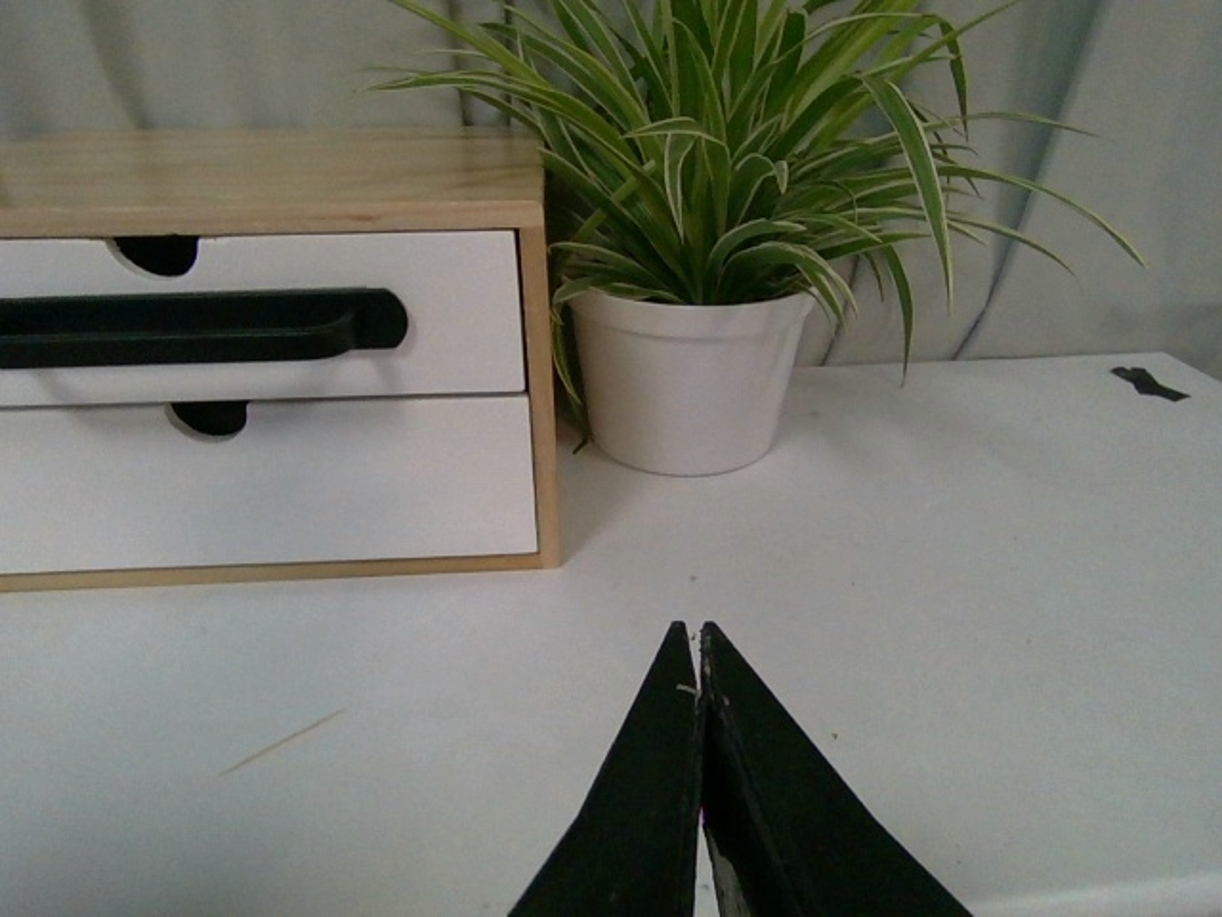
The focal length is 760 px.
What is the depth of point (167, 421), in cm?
38.0
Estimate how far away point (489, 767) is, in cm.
33.3
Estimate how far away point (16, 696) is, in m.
0.369
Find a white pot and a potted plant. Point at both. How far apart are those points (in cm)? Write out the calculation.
White pot: at (684, 381), depth ≈ 48.7 cm
Potted plant: at (739, 144), depth ≈ 41.7 cm
Gap in the image plane ≈ 12.5 cm
Depth gap = 48.7 - 41.7 = 7.0 cm
Distance = √(gap in the image plane² + depth gap²) = √(12.5² + 7.0²) = 14.3 cm
